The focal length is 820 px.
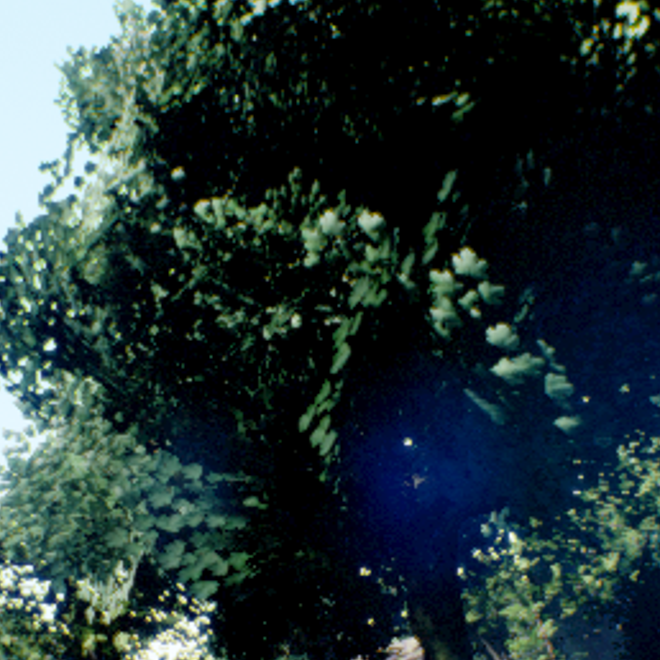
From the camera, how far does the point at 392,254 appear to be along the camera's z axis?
13.4 m

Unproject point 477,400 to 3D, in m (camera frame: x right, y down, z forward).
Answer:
(2.38, 1.28, 13.66)

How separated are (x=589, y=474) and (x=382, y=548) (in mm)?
5140

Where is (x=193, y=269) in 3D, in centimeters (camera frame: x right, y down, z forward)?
(-252, -93, 1514)

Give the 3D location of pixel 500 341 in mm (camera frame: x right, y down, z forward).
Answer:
(2489, 302, 12538)

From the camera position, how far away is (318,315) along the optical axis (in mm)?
15337

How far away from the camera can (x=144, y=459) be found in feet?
72.1

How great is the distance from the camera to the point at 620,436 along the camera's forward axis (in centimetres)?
1747

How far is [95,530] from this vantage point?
19.8 m

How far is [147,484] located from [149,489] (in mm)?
170

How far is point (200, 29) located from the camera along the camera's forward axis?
15.7 meters

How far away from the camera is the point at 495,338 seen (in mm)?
12581

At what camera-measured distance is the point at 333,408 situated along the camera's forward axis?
597 inches

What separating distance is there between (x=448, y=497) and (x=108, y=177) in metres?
9.01

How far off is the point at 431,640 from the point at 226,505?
22.6 feet

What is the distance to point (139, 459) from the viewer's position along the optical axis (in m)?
21.8

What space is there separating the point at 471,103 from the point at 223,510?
10.6 meters
